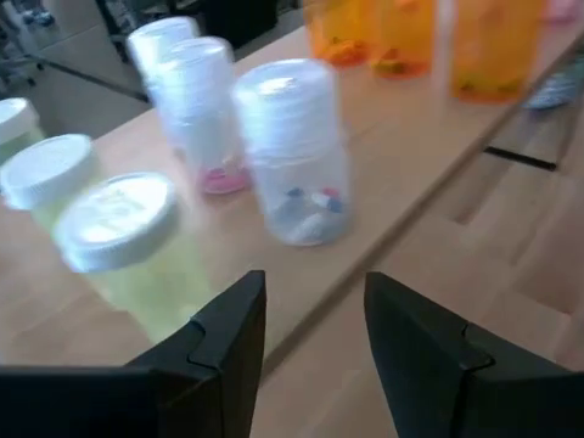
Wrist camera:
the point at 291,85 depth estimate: 12 centimeters.
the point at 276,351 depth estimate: 13 centimeters.
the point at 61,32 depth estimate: 399 centimeters.
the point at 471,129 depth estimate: 19 centimeters.
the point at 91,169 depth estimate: 11 centimeters.
